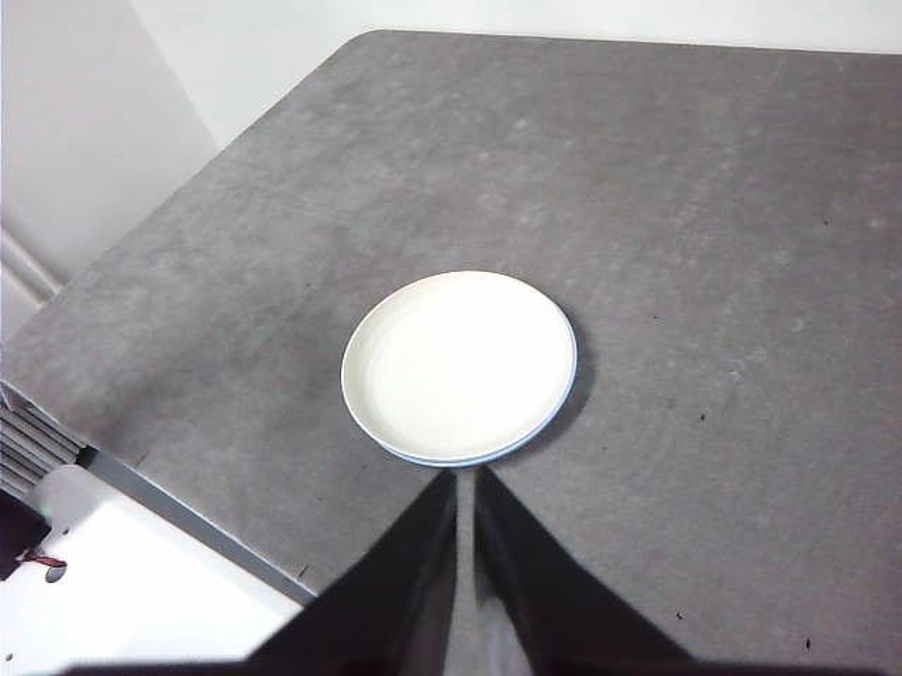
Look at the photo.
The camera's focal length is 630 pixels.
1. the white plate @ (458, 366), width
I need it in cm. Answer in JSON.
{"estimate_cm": 21.0}
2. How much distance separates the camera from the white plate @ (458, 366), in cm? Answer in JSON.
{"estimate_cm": 56.5}
